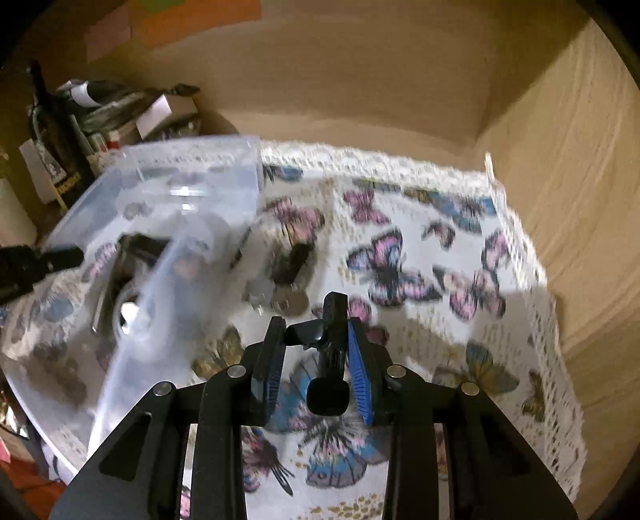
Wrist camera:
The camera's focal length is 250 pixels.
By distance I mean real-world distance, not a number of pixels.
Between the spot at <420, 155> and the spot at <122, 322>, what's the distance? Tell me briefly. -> Roughly 39.6 centimeters in a straight line.
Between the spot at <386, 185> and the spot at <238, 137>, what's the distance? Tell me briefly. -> Roughly 16.7 centimeters in a straight line.
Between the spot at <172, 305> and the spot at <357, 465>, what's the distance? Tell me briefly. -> Roughly 15.0 centimeters in a straight line.
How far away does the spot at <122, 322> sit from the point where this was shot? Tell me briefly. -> Somewhere near 11.9 centimeters.
